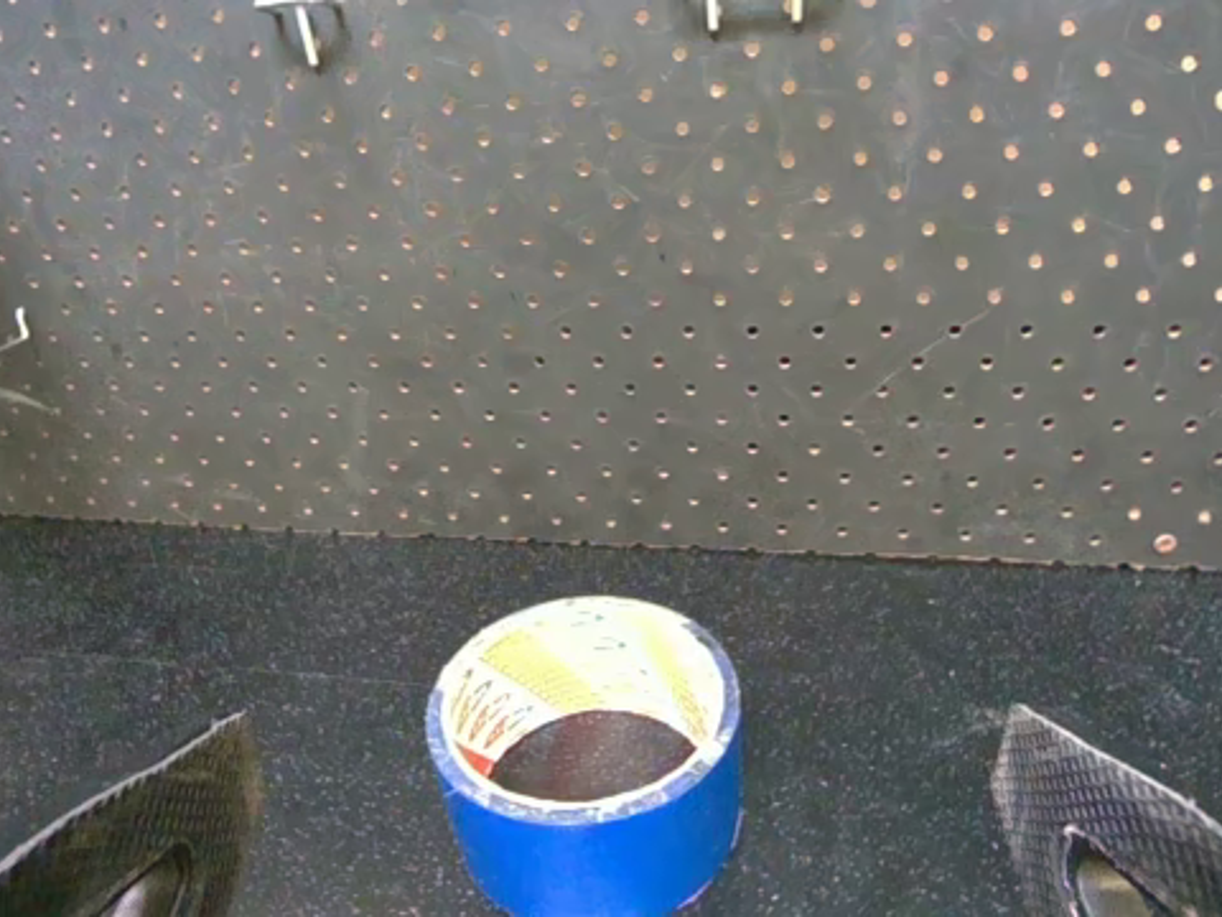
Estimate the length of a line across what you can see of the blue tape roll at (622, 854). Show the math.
Actual span ≈ 8.4 cm
Edge pixels: (434, 759), (740, 754)
Span in pixels = √((740 − 434)² + (759 − 754)²) = 306 px
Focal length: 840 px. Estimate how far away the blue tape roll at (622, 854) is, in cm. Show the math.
Distance from the camera = focal length × actual span ÷ span in pixels = 840 × 8.4 ÷ 306 = 23.1 cm
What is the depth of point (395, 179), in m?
0.334
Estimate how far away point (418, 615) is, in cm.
35.9
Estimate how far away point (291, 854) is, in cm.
26.3
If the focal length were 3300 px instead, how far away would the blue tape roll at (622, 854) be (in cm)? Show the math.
Distance from the camera = focal length × actual span ÷ span in pixels = 3300 × 8.4 ÷ 306 = 90.6 cm
